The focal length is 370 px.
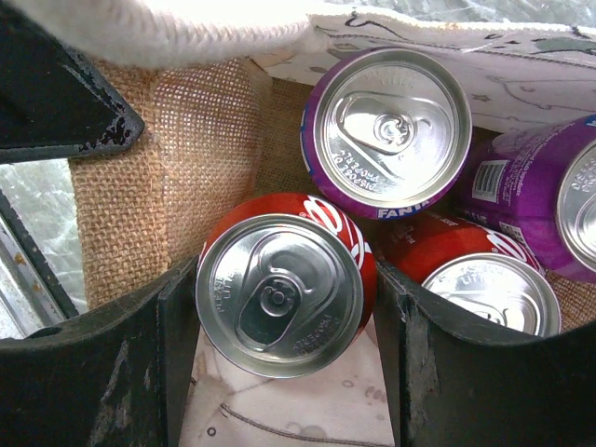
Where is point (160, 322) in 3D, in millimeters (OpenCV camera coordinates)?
(-36, 25, 90)

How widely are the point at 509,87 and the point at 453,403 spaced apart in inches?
4.90

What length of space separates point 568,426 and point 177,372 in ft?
0.301

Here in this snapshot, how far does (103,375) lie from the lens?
6.3cm

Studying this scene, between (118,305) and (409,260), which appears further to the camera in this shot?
(409,260)

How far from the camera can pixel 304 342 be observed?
4.67 inches

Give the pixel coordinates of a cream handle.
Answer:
(187, 32)

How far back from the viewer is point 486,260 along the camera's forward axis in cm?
12.8

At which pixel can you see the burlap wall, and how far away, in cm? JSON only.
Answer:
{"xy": [159, 187], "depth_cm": 12.7}

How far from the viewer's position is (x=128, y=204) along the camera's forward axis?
120 millimetres

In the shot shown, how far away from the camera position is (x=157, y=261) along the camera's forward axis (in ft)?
0.420

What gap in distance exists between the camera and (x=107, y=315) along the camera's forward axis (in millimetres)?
84

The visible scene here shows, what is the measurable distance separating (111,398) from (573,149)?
0.153m

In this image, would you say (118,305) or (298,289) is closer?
(118,305)

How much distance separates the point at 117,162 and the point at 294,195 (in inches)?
2.28

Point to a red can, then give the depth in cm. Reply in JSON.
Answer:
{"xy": [279, 289], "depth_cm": 11.6}

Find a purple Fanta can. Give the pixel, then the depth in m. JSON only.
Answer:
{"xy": [386, 126], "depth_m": 0.126}

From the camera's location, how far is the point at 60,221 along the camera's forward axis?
26.7 centimetres

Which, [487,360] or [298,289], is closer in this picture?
[487,360]

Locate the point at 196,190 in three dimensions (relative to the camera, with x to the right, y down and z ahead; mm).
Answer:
(-43, -12, 144)

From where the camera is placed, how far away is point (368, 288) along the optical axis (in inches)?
4.86
